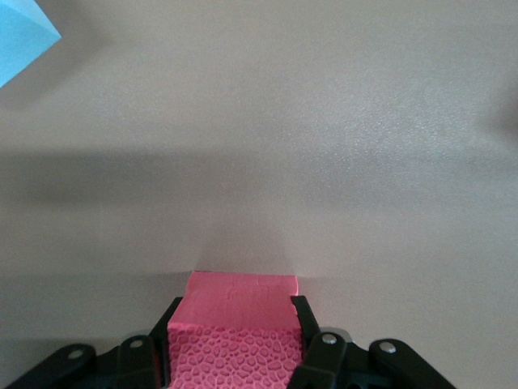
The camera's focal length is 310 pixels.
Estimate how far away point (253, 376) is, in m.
0.122
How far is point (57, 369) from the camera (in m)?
0.098
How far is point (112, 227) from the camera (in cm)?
17.9
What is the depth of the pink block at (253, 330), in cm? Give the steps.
Real span ≈ 5.2 cm
Edges: (168, 330), (300, 330)
Apparent span = 300 - 168 = 132 px
Distance = focal length × real span / apparent span = 310 × 5.2 / 132 = 12.2 cm
